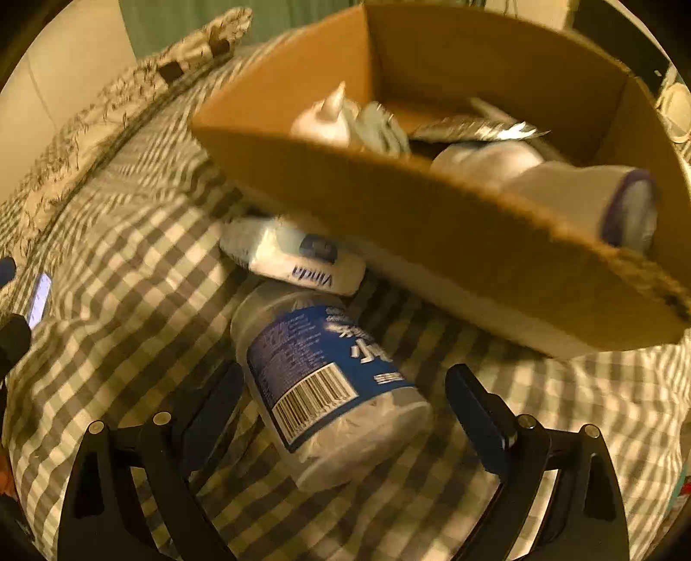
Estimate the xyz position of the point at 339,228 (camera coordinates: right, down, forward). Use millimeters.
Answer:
(-2, -23, 98)

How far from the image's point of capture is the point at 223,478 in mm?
103

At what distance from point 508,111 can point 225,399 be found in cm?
26.8

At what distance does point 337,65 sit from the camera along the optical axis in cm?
14.8

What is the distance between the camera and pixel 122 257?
0.115 metres

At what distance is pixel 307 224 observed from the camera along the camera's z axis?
0.112m

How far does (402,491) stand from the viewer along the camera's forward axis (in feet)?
0.282

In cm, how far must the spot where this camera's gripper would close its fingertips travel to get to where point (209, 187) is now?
14.3

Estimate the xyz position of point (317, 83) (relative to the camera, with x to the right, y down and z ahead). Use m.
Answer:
(-0.020, -0.145, 0.146)

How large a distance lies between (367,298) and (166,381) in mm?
119

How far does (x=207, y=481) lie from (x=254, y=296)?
0.343 feet

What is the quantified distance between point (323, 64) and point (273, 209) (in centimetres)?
12.3

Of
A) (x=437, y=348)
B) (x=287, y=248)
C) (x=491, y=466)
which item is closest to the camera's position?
(x=491, y=466)

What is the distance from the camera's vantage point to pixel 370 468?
3.79 inches

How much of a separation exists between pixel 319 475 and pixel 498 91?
10.52 inches

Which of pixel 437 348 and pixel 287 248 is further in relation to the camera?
pixel 437 348

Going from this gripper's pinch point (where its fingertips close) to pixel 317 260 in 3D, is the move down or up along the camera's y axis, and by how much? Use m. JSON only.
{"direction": "up", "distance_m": 0.048}

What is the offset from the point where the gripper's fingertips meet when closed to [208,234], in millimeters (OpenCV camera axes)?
(-82, -69, 12)

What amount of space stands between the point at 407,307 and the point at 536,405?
0.088 meters

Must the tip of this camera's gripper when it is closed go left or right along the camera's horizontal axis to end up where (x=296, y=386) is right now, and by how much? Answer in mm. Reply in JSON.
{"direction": "left", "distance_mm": 18}

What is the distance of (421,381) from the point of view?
0.121m

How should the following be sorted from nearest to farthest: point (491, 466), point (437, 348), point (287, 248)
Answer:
point (491, 466), point (287, 248), point (437, 348)

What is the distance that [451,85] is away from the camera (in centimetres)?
16.4

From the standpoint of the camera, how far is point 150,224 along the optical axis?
127 mm

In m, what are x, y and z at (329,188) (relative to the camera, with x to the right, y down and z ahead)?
(-0.005, -0.030, 0.075)

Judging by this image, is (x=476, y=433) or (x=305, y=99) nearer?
(x=476, y=433)

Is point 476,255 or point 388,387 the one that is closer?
point 476,255
